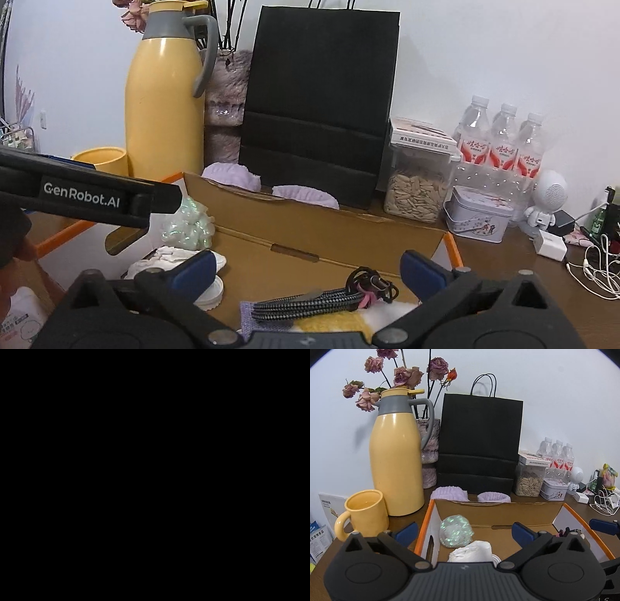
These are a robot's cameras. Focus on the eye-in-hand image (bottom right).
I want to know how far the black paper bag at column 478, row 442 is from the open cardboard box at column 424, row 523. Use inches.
12.0
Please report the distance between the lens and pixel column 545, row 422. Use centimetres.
48.0
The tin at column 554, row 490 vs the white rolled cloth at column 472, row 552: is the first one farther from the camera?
yes
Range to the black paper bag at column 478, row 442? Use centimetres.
42.3
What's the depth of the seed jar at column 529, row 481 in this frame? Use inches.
18.0
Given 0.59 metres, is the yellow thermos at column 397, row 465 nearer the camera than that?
yes
